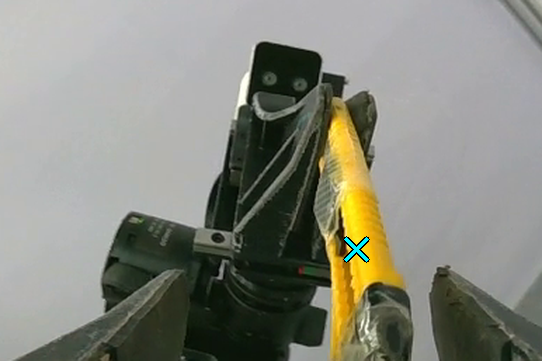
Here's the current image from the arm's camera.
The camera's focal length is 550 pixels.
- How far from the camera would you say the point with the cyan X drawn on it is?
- 12 cm.
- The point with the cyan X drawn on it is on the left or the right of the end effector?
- Right.
